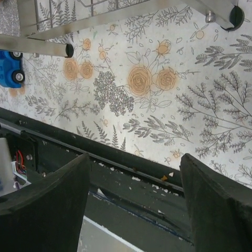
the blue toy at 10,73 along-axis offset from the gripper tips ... 297 millimeters.
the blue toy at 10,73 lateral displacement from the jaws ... 256 millimeters left.
